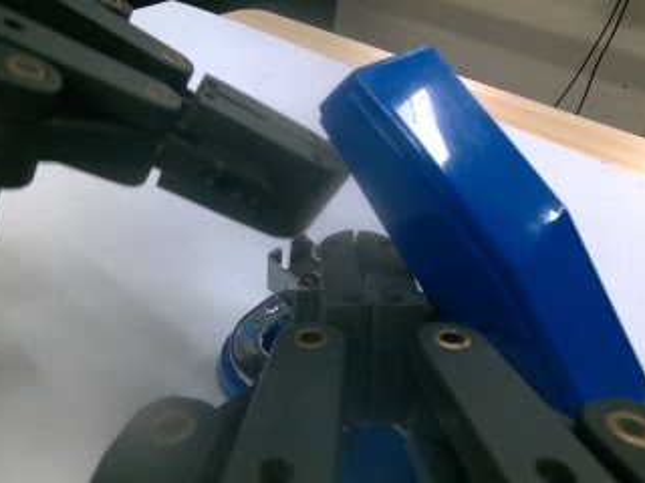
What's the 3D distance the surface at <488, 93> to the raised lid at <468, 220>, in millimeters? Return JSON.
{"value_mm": 330}
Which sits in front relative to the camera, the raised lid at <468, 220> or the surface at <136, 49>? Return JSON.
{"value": "raised lid at <468, 220>"}
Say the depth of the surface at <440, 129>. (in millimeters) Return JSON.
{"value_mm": 72}
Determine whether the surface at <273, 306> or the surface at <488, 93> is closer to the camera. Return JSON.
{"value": "surface at <273, 306>"}
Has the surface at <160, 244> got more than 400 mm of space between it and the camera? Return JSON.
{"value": false}
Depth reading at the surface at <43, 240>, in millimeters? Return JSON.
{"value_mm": 176}
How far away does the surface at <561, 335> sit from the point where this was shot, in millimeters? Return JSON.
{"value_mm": 69}
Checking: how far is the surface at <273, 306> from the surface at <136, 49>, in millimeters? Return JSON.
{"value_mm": 79}
